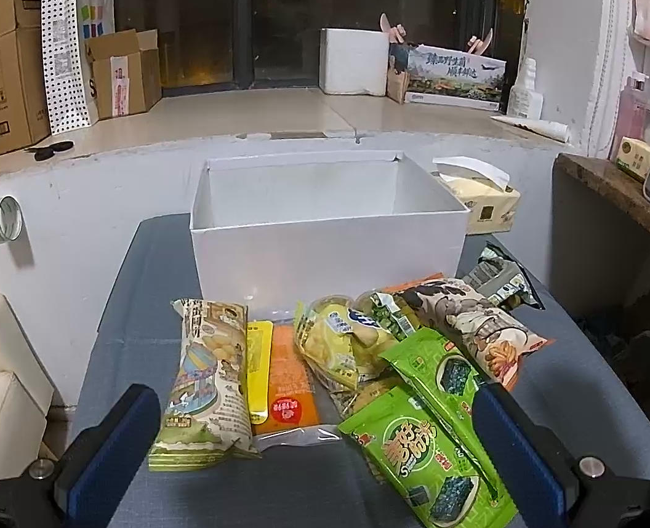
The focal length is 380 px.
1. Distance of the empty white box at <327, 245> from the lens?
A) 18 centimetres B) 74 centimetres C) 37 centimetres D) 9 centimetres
C) 37 centimetres
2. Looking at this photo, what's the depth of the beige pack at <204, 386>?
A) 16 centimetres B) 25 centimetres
B) 25 centimetres
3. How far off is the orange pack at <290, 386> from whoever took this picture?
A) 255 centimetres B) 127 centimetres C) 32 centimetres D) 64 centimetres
C) 32 centimetres
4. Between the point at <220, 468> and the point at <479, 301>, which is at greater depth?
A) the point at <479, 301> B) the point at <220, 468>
A) the point at <479, 301>
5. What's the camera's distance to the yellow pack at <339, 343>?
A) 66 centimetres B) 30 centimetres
B) 30 centimetres
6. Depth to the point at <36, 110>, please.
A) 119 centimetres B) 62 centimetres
B) 62 centimetres
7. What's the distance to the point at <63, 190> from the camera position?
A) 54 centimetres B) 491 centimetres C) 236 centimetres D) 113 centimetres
A) 54 centimetres
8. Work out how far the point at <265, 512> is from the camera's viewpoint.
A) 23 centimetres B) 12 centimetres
A) 23 centimetres
